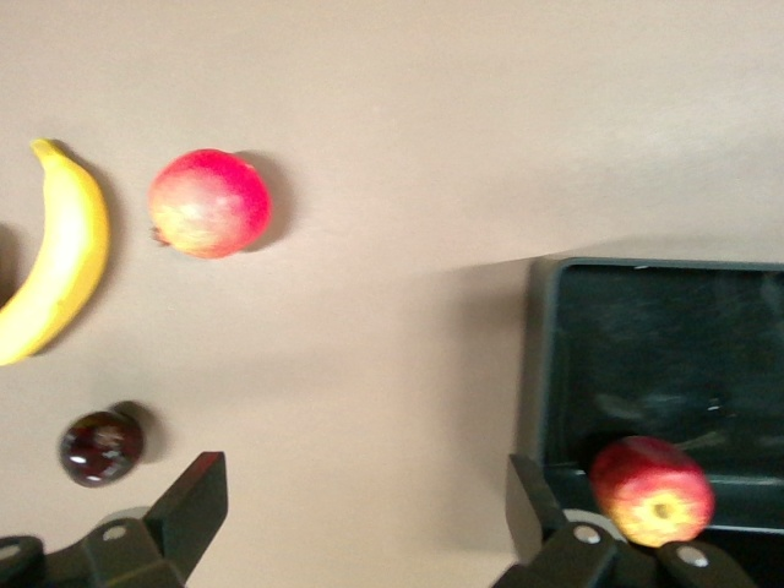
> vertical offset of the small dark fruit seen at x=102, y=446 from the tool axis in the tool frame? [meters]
Down: 0.072 m.
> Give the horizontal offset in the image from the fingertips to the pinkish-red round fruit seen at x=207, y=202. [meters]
Left: 0.111 m.
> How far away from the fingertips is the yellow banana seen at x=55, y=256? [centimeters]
32.7 cm.
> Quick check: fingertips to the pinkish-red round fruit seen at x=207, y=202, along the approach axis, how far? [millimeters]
151 mm.
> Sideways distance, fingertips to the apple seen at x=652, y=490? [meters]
Right: 0.185 m.
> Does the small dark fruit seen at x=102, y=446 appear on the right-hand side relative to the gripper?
No.
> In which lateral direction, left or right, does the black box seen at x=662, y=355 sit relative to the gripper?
Right.
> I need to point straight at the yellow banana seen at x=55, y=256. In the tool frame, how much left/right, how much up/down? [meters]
Left: 0.248 m / up: 0.077 m.
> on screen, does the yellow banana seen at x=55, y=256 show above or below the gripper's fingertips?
Above.
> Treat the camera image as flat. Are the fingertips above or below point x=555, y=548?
Above.
